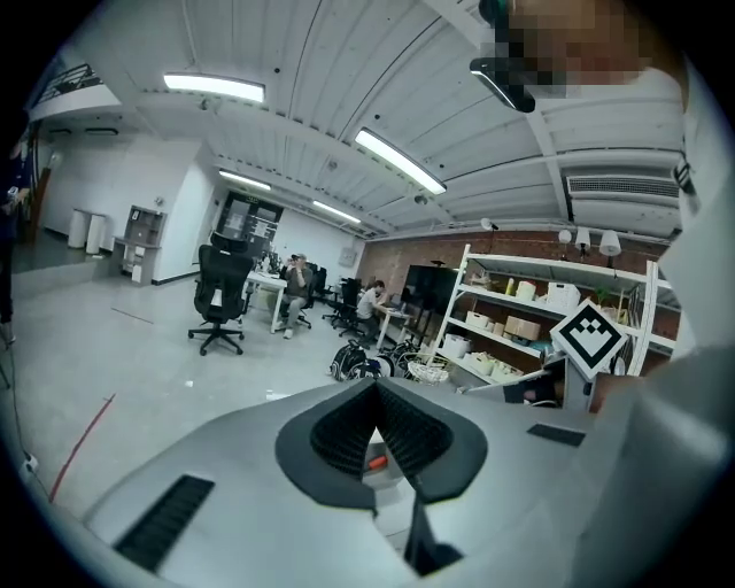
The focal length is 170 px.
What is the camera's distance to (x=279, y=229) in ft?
13.91

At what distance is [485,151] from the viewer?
1.29m

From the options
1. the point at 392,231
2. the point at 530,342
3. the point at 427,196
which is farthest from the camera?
the point at 392,231

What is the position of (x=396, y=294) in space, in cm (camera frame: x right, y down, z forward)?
(51.0, 1.7, 340.1)

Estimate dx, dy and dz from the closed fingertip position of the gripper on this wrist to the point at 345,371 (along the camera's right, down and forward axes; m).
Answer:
(-0.271, 0.741, 1.565)

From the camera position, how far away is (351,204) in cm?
386.6

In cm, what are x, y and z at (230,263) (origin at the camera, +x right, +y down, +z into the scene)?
(-120.9, -26.0, 124.7)

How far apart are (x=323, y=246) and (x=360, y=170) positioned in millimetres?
2772

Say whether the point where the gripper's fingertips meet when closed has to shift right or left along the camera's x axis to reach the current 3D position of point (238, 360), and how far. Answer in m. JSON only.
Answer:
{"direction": "left", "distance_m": 1.312}

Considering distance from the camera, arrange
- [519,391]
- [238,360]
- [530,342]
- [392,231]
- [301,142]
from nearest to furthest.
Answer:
1. [519,391]
2. [530,342]
3. [238,360]
4. [301,142]
5. [392,231]

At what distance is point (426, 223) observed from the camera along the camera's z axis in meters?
3.58

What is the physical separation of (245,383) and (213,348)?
610 millimetres

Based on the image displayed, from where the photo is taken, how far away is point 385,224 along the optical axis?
432.3 cm

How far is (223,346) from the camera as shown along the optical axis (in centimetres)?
149.1

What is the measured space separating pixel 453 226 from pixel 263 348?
351.2 cm

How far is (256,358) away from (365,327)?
2325 mm

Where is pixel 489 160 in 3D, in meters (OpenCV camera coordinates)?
(1.283, -1.446, 1.382)

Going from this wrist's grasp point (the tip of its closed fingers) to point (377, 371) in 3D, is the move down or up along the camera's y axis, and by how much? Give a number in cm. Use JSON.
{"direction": "down", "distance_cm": 63.8}

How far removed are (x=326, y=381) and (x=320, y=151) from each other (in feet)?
10.02

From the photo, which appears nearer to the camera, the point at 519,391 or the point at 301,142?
the point at 519,391

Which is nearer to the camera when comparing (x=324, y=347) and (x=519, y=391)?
(x=519, y=391)

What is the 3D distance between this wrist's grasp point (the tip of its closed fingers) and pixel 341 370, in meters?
1.76

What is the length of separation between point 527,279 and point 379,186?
2690 millimetres

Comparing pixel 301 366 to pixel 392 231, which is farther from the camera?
pixel 392 231

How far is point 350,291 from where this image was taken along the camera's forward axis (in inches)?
131.97

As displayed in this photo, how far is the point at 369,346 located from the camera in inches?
113.14

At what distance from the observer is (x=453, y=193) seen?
89.16 inches
